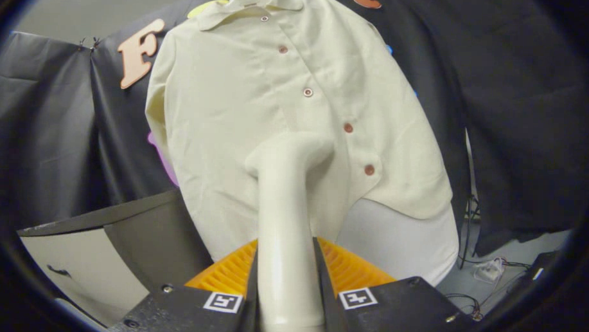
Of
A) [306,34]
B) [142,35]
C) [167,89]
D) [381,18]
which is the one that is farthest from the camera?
[381,18]

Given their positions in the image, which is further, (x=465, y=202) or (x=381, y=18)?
(x=465, y=202)

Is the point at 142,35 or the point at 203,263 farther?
the point at 142,35

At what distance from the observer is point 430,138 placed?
29.3 cm

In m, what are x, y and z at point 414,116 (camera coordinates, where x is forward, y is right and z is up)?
(0.297, 0.198, 0.089)

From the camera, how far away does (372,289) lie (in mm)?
70

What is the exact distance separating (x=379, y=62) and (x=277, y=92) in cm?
19.7

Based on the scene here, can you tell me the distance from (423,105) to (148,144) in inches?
41.41

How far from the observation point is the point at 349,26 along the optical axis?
1.054ft

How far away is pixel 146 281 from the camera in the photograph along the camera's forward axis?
13.0 cm

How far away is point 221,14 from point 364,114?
344 mm

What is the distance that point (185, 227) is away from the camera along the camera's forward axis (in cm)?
24.9

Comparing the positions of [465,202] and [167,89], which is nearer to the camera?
[167,89]

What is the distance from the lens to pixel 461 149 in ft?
2.321

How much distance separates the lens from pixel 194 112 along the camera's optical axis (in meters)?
0.279

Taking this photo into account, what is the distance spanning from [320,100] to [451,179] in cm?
77.4

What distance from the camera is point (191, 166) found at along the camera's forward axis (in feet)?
0.890

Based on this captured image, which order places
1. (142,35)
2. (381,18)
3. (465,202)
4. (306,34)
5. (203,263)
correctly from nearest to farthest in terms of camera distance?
(203,263)
(306,34)
(142,35)
(381,18)
(465,202)

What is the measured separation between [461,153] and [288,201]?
93.4 centimetres

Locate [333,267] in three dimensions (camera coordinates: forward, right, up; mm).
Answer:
(104, 22, -65)

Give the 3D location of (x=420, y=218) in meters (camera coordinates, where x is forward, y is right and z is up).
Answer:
(0.285, 0.200, -0.100)

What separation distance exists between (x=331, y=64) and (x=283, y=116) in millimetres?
136

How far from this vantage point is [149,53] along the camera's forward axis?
0.581 meters
